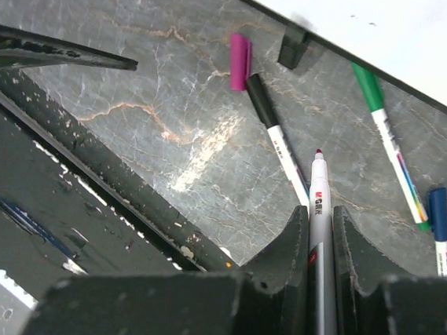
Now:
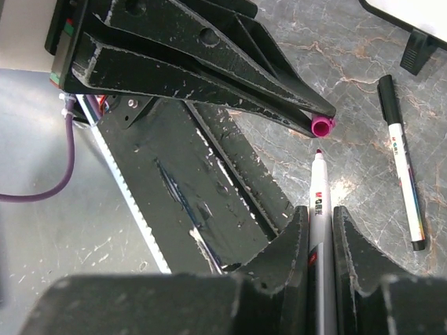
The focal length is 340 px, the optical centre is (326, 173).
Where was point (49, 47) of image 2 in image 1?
out of view
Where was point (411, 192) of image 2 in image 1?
[303, 190]
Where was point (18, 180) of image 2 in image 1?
out of view
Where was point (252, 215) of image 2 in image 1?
[140, 234]
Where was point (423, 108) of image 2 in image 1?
[307, 103]
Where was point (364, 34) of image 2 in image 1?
[230, 19]
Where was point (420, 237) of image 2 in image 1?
hidden
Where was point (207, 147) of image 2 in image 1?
[58, 163]
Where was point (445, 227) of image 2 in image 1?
hidden
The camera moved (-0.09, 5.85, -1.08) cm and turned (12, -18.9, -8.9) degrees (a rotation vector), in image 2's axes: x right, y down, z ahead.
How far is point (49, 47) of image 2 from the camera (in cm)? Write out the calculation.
In image 1: out of view, so can't triangulate
Depth by eye ≈ 14.3 cm
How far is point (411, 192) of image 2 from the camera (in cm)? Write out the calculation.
In image 1: (303, 190)
Lens distortion: small
Without the rotation = (303, 190) rotated by (-12, 18.9, 8.9) degrees = (410, 270)
Disparity in y = 270 - 192 = 78 px
Pixels from centre = 270 - 173 = 97 px
Depth = (focal length × move down - pixels from centre × move ahead) / disparity = (340 × 5.85 - 97 × (-1.08)) / 78 = (1989 - (-104.76)) / 78 = 2093.76 / 78 = 26.8 cm
